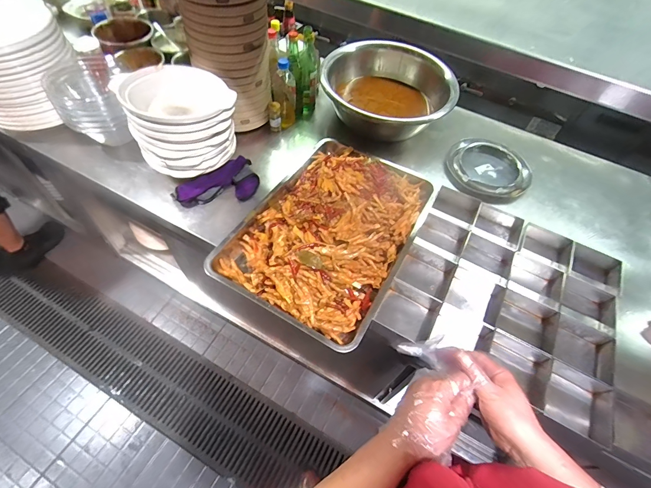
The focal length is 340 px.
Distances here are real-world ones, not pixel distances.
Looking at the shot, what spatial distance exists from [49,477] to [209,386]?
23.35 inches

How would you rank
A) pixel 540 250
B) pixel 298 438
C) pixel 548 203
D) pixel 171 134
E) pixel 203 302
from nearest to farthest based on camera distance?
1. pixel 171 134
2. pixel 540 250
3. pixel 548 203
4. pixel 298 438
5. pixel 203 302

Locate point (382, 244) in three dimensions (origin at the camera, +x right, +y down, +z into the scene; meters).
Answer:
(0.150, 0.001, 0.886)

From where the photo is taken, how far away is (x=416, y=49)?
1259 mm

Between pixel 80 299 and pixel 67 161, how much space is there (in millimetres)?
929

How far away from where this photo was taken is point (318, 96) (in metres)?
1.30

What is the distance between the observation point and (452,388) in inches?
17.03

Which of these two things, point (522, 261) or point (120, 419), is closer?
point (522, 261)

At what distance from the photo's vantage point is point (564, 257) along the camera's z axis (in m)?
1.00

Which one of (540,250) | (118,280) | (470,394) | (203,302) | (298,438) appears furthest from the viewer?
(118,280)

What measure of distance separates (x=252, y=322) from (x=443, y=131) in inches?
41.41

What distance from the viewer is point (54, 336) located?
1.52 meters

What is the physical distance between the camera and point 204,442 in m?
1.32

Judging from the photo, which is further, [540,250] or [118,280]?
[118,280]

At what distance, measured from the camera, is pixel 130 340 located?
1.54 m

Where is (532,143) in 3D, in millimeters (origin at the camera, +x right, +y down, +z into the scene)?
(852, -413, 1392)

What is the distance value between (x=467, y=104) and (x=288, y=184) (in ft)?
6.49

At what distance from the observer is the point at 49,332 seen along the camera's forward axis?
1.52m

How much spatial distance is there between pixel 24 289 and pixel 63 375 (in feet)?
1.74

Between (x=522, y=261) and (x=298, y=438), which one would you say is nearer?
(x=522, y=261)

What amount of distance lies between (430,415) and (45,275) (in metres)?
1.99

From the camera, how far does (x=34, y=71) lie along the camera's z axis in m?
1.00

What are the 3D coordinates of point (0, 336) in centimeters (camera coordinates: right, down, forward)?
(-145.2, 41.2, 151.2)
